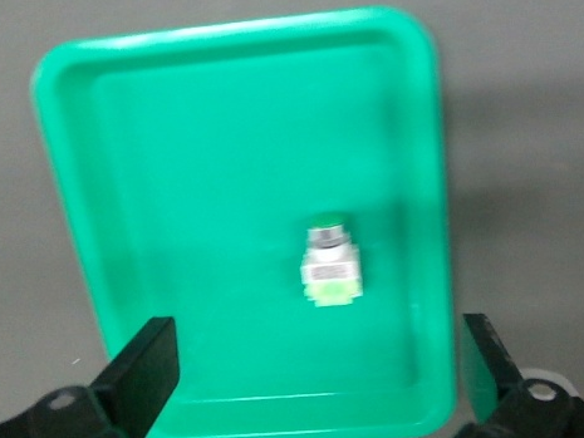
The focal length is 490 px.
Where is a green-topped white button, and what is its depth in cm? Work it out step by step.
Position in the image: (329, 269)
Edge pixels: (324, 215), (334, 304)
Span in pixels = sqrt((334 - 324)^2 + (304 - 215)^2) = 90 px
Physical span ≈ 6.4 cm
Distance from the camera = focal length * physical span / span in pixels = 490 * 6.4 / 90 = 34.8 cm
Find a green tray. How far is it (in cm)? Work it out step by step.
Position in the image: (197, 171)
Edge pixels: (78, 258), (447, 215)
Span in pixels = sqrt((447 - 78)^2 + (258 - 215)^2) = 371 px
Physical span ≈ 26.7 cm
Distance from the camera = focal length * physical span / span in pixels = 490 * 26.7 / 371 = 35.3 cm
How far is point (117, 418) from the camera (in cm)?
11.4
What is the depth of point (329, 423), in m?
0.392
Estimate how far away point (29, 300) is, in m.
0.396
